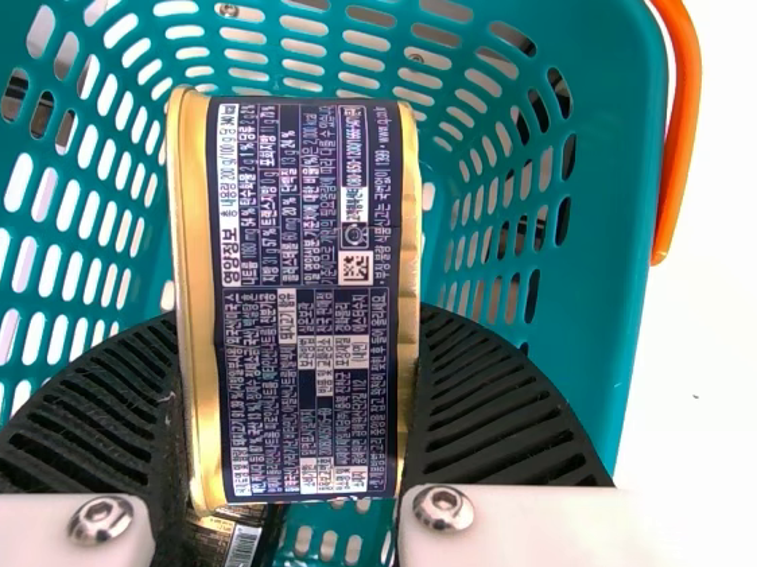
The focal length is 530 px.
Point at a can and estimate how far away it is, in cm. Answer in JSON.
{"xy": [297, 191], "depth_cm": 10.2}
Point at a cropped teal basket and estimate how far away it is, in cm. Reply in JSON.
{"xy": [536, 97], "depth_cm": 24.4}
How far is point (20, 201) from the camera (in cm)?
22.9
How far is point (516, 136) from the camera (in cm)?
26.9
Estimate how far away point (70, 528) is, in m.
0.065
